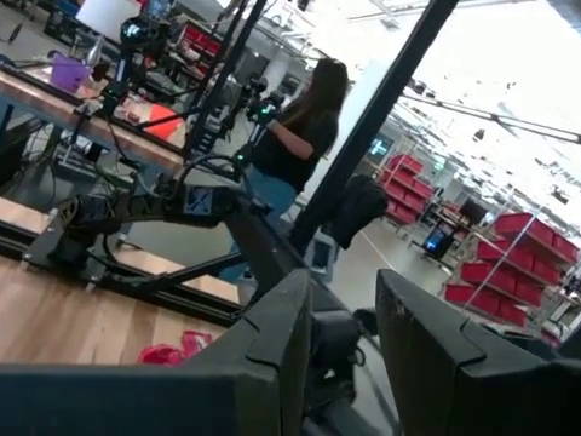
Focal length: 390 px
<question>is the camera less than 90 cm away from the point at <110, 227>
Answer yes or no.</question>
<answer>yes</answer>
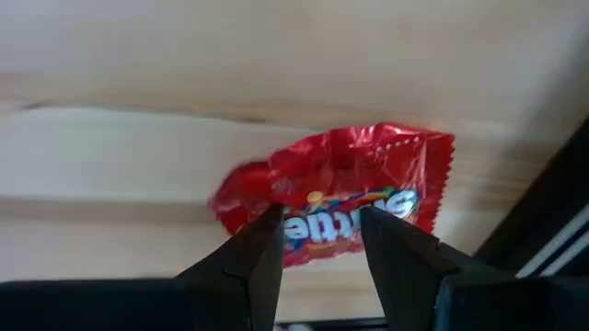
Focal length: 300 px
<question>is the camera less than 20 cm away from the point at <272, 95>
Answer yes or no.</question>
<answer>yes</answer>
